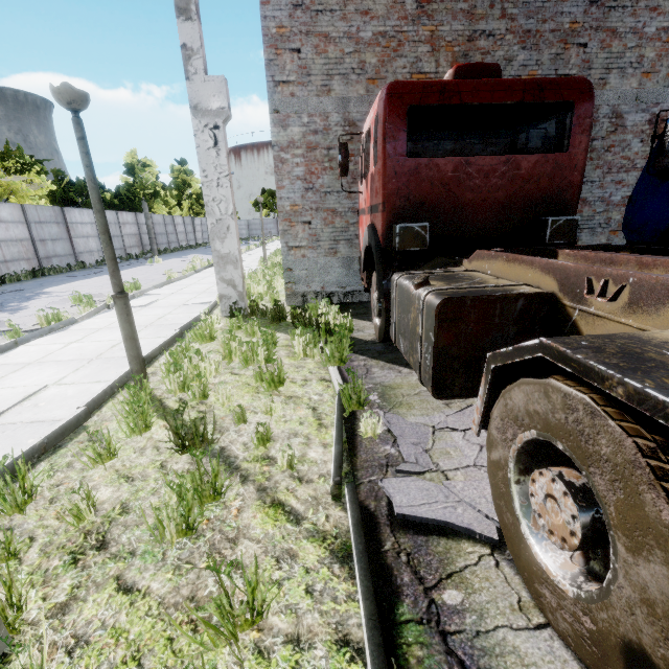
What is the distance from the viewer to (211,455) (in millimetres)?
3102

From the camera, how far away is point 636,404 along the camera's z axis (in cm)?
109

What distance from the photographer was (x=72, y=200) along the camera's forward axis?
28531mm

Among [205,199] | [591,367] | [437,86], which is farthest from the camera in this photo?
[205,199]

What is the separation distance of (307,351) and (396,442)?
241 cm

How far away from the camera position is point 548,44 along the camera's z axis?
7.45m

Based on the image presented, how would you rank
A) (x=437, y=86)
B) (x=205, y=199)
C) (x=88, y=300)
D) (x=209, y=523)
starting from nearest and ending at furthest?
1. (x=209, y=523)
2. (x=437, y=86)
3. (x=205, y=199)
4. (x=88, y=300)

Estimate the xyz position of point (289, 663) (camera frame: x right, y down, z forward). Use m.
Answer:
(-0.22, 1.57, 1.60)

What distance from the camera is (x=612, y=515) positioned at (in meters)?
1.27

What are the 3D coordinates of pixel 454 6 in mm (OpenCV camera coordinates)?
(2548, -6976, 7121)

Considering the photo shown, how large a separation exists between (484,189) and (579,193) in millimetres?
1391

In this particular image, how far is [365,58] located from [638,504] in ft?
29.6

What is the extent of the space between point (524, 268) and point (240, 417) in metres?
3.03

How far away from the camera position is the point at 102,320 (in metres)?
8.19

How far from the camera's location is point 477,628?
5.58 feet

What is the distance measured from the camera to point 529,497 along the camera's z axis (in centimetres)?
179

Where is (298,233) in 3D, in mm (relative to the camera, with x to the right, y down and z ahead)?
(-898, -2511, 8328)

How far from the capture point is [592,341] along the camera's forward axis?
1478 mm

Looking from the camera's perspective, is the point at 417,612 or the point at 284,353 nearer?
the point at 417,612

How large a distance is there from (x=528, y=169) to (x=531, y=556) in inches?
185

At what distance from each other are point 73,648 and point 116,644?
8.3 inches

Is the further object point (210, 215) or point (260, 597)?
point (210, 215)

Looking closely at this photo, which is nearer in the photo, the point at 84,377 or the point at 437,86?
the point at 437,86
